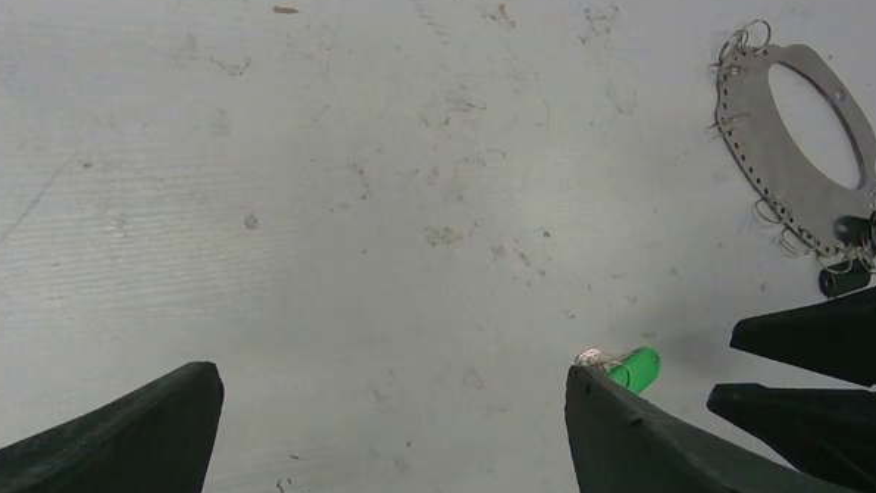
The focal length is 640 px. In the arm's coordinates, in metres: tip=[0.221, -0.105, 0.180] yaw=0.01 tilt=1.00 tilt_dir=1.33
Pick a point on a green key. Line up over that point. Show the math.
Green key: pixel (637, 367)
Going straight down, the gripper lands at: (274, 360)
Offset right in the image ~ 0.214 m
Offset up in the image ~ -0.004 m
Image right, in the arm's axes = (cos(yaw), sin(yaw)) = (cos(0.01), sin(0.01)) = (1.000, 0.010)
Image up, in the arm's axes = (-sin(yaw), cos(yaw)) = (-0.010, 1.000)
Move = offset right * image right + offset up * image up = 0.214 * (1.000, 0.010) + (-0.004) * (-0.010, 1.000) = (0.214, -0.002) m
Target = tip + move = (0.221, -0.105) + (0.214, -0.002) = (0.435, -0.107) m
Length of the move = sqrt(0.214**2 + (-0.002)**2) = 0.214 m
Lined up to begin with (within 0.02 m)? 0.214 >= 0.02, so no
